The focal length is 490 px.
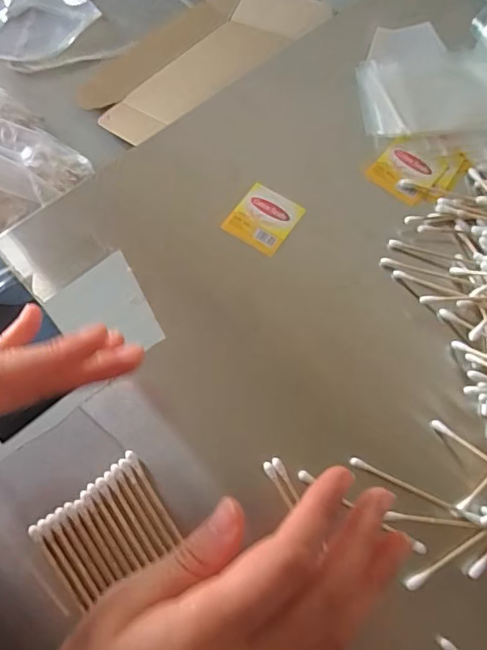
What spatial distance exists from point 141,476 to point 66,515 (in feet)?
0.14

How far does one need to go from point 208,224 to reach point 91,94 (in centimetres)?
79.4

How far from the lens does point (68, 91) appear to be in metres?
0.98

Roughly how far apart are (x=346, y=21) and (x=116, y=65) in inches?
29.89

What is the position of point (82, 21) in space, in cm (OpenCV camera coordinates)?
(-32.1, -60.5, 96.9)

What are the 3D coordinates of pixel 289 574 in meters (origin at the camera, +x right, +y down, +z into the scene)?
(0.017, 0.089, 0.175)

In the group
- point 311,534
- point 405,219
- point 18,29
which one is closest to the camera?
point 311,534

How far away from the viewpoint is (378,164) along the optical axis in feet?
1.10

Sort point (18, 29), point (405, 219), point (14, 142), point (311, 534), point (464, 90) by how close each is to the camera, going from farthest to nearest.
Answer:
point (18, 29), point (14, 142), point (464, 90), point (405, 219), point (311, 534)

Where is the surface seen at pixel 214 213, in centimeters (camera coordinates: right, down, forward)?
(-2.1, -8.1, 35.4)

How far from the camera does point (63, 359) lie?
19.7 cm

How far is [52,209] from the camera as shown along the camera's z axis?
32.3 centimetres

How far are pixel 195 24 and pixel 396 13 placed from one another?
29.71 inches

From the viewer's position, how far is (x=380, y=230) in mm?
311

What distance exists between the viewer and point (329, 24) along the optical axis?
15.69 inches

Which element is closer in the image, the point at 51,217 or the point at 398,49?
the point at 51,217

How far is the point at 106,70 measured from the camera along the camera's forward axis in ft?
3.27

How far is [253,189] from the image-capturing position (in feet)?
1.08

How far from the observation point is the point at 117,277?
0.996 feet

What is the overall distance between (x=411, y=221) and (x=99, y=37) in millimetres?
944

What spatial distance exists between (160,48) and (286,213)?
34.55 inches

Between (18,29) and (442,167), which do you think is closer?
(442,167)

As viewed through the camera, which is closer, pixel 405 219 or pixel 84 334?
pixel 84 334
